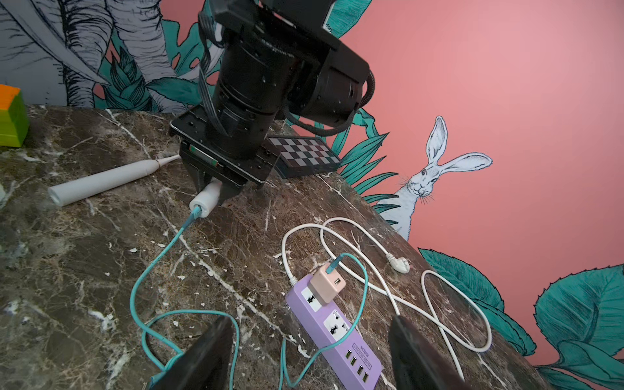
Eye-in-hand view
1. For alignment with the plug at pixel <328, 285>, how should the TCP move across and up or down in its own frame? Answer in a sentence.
To line the gripper up with the plug at pixel <328, 285> in its own frame, it should move 2.4 centimetres to the right and 14.6 centimetres down.
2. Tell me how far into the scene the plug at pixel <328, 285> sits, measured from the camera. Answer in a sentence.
It's 30.4 centimetres away.
